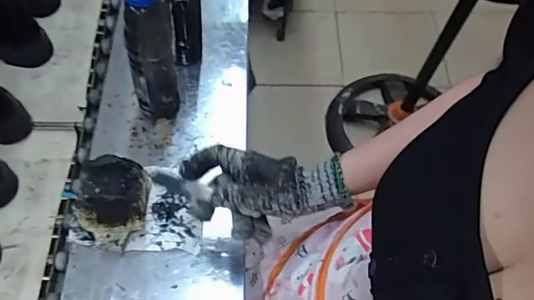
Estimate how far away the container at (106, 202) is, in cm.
54.7
